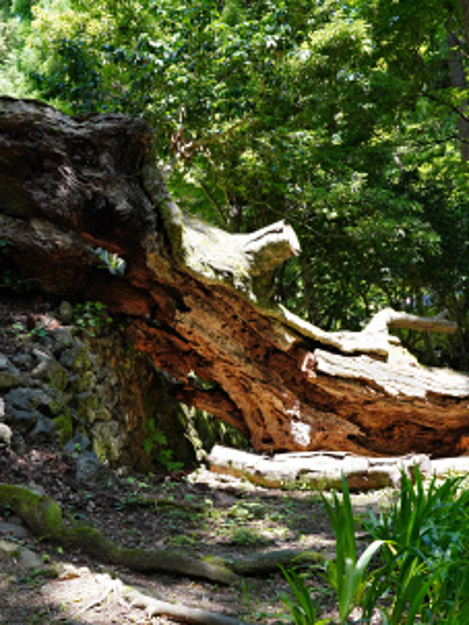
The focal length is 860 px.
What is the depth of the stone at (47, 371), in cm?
660.5
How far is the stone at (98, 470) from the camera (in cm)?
571.1
